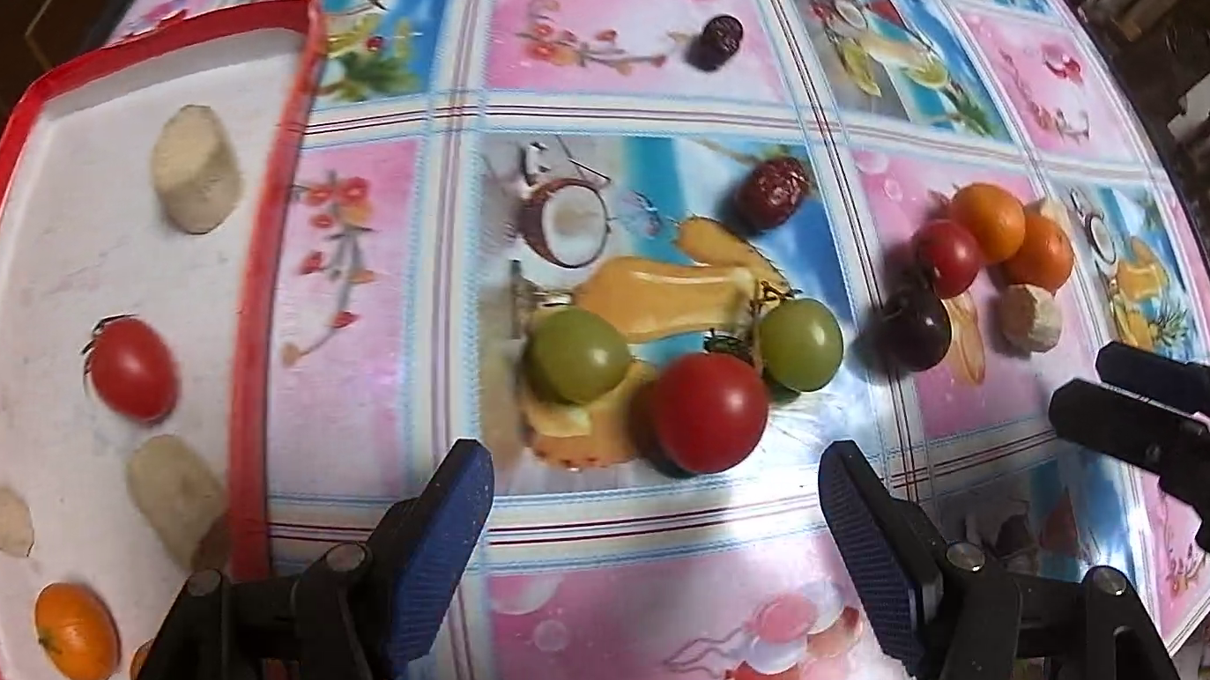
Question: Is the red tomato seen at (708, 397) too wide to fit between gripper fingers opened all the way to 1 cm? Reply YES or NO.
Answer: YES

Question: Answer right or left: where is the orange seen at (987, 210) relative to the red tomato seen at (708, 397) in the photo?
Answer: right

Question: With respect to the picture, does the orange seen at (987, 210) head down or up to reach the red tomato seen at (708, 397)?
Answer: down

